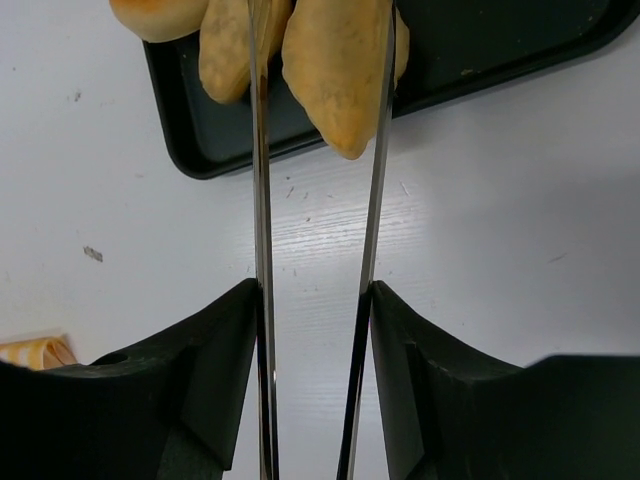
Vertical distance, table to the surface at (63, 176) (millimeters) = 0
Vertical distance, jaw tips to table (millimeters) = 152
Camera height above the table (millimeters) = 283
